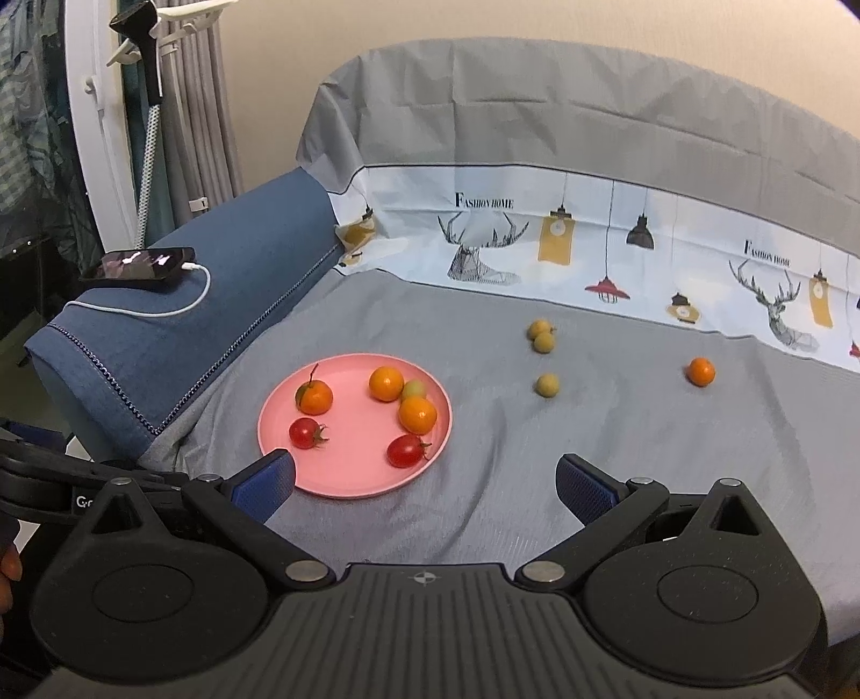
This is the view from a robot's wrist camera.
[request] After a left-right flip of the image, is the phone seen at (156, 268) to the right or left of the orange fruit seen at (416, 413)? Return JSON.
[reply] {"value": "right"}
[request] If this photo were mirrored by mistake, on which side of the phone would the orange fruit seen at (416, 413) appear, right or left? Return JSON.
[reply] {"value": "left"}
